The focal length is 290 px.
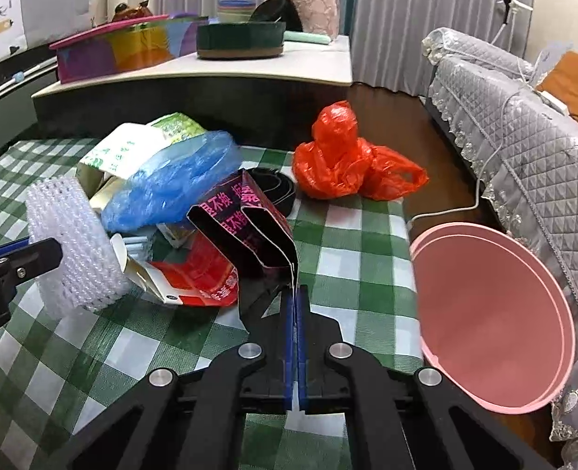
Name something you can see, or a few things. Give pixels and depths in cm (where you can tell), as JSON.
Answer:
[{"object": "red plastic bag", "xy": [345, 158], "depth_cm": 23.7}, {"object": "black band", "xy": [275, 186]}, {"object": "pink bin", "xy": [489, 316], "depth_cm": 35.1}, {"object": "grey quilted sofa", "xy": [573, 163]}]

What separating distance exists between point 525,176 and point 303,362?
785mm

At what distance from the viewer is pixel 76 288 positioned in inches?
5.35

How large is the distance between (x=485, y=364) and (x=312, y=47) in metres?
0.71

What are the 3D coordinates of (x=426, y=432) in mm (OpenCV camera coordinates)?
(32, 48, 51)

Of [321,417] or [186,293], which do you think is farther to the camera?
[186,293]

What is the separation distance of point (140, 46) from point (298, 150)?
30.7 centimetres

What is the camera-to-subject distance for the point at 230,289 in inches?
7.25

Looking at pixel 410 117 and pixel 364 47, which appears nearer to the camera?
pixel 410 117

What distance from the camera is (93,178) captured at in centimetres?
23.0

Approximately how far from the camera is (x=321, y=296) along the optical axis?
0.653ft

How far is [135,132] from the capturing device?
0.25m

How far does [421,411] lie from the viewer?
2.22 inches

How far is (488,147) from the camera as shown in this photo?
2.406 feet

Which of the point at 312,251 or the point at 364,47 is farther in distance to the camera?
the point at 364,47

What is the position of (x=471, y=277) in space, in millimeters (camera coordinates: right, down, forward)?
(266, 65, 353)

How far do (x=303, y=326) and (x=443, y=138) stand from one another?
1540 mm

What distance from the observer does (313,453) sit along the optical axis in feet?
0.40
